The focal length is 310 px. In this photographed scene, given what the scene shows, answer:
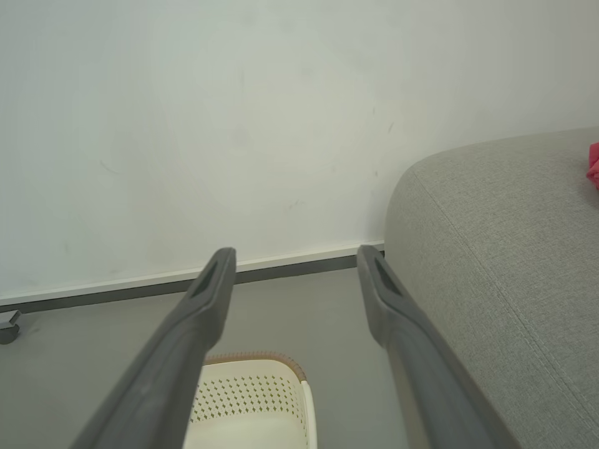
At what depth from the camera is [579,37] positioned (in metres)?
0.49

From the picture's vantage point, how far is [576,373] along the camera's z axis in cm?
20.0

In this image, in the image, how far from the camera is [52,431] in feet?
1.78

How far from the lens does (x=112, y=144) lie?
23.16 inches

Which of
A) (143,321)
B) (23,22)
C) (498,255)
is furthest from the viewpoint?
(143,321)

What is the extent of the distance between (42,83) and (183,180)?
0.940 feet

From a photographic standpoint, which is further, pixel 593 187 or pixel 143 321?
pixel 143 321

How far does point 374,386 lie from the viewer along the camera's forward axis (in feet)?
1.67

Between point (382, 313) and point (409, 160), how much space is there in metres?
0.58

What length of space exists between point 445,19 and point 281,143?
13.52 inches

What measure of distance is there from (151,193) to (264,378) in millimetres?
433

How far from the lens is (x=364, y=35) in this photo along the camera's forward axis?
498 mm

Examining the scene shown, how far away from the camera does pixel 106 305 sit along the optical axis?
0.80 meters

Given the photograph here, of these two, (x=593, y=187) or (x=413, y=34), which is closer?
(x=593, y=187)

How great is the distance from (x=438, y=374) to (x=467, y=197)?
1.183 feet

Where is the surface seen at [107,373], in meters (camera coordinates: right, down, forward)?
(-0.396, 0.307, 0.628)

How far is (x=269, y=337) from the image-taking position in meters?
0.63

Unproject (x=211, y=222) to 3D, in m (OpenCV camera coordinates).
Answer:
(-0.195, -0.004, 0.683)

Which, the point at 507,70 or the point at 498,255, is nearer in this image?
the point at 498,255

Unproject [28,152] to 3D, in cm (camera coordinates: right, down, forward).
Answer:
(-53.1, -14.1, 59.3)

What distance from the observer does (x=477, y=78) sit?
1.744ft

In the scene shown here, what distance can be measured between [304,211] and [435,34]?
1.314ft

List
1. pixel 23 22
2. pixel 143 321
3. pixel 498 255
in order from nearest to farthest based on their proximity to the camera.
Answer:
pixel 498 255 < pixel 23 22 < pixel 143 321
